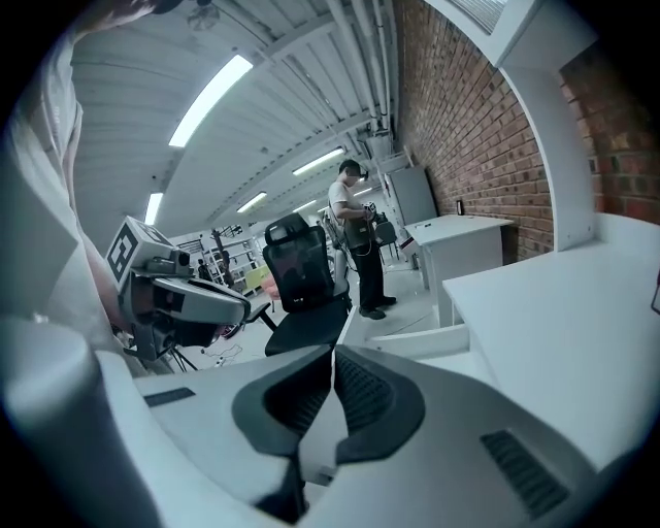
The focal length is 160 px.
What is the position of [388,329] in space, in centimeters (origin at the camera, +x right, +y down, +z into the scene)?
(50.1, 57.8, 131.5)

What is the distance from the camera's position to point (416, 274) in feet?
7.067

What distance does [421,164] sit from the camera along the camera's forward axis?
2.012m

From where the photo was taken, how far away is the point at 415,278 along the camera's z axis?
2.043 m

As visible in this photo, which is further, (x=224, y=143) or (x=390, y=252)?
(x=390, y=252)

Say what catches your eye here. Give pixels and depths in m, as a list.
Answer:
- drawer (413, 340): 0.370 m

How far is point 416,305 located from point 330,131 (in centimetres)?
327.8

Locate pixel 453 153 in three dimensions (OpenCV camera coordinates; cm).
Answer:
(107.9, -101.6, 100.4)

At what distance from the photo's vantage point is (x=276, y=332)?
941 mm

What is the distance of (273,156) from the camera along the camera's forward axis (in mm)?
2744

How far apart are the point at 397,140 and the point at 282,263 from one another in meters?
3.630

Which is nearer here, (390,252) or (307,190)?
(390,252)

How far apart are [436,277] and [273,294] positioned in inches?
89.89

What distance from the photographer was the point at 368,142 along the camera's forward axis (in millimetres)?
2907

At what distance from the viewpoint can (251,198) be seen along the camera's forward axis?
3.704 meters

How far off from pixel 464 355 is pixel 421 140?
7.992ft

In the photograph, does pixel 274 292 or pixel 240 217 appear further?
pixel 240 217

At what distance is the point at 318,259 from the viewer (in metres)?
1.116
